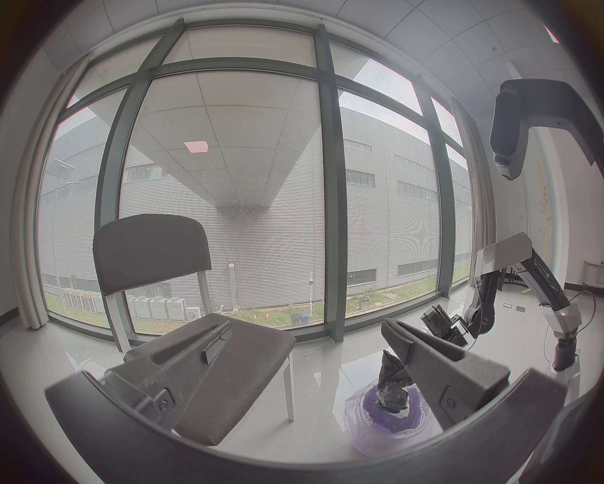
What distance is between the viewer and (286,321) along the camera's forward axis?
1.023 metres

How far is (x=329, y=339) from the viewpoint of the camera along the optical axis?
3.314 ft

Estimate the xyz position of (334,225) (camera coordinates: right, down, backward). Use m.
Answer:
(0.185, -0.100, -0.937)

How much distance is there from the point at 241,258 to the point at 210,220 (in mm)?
284

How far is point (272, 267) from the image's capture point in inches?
38.31

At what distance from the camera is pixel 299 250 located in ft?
3.317

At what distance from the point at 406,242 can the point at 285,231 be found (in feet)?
3.412

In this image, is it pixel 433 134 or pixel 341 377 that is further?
pixel 433 134

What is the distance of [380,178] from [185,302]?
5.315ft

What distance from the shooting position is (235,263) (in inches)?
35.83

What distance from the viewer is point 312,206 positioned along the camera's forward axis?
1.017 meters

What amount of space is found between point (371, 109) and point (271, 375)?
69.93 inches

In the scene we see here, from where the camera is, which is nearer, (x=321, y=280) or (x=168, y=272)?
(x=168, y=272)

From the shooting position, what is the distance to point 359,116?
1.066 metres

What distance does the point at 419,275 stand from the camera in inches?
52.91

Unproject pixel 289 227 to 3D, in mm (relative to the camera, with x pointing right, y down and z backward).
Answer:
(-81, -87, -985)

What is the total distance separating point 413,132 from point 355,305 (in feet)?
5.726

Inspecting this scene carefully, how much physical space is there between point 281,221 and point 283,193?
0.173 m

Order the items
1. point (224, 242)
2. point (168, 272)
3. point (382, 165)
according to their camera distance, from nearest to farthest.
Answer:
point (168, 272) → point (224, 242) → point (382, 165)

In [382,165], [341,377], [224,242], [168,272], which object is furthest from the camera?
[382,165]

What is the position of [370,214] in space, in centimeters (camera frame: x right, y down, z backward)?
(49.3, -20.1, -113.2)

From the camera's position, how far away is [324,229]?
104.8 centimetres

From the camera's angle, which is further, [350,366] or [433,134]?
[433,134]
